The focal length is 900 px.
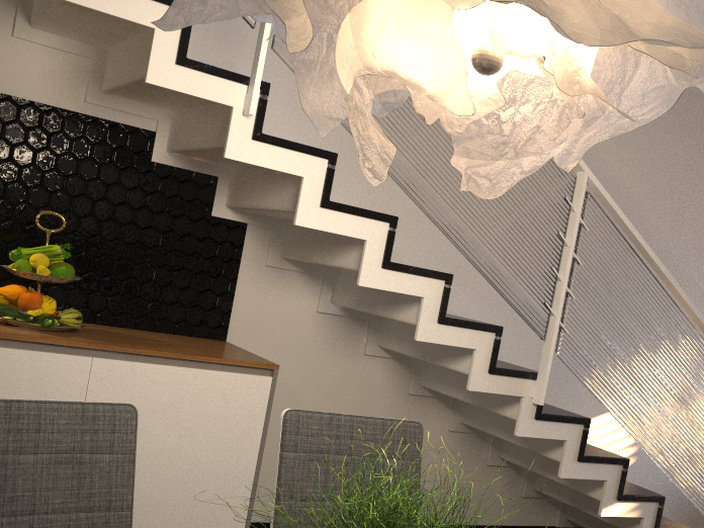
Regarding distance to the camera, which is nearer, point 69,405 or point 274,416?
point 69,405

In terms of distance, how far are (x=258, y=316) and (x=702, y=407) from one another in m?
2.16

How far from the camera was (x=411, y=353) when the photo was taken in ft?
13.4

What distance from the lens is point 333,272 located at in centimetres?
423

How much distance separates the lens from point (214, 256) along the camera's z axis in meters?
3.97

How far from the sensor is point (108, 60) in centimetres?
365

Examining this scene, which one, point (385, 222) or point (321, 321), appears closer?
point (385, 222)

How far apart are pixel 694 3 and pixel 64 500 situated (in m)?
1.53

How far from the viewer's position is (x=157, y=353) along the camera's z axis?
3.27m

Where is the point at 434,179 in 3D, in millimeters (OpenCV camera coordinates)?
(310, -316, 3362)

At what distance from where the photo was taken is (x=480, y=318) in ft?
15.4

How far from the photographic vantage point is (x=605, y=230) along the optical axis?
3.79 metres

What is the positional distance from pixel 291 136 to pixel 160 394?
4.60 feet

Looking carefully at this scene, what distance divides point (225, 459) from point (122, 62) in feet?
5.03

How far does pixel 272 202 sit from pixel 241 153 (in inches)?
18.7

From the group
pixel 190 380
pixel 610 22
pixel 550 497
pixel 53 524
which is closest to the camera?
pixel 610 22

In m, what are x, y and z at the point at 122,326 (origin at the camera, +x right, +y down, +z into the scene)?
(-0.95, 0.26, 3.81)

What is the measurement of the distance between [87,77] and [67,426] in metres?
2.11

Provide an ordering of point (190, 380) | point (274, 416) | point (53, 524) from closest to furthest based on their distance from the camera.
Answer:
1. point (53, 524)
2. point (190, 380)
3. point (274, 416)

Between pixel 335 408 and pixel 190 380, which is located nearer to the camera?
pixel 190 380

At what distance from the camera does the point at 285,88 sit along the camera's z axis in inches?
161

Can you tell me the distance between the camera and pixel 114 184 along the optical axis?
12.3 ft

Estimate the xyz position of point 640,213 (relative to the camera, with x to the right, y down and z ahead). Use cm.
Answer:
(169, -30, 517)
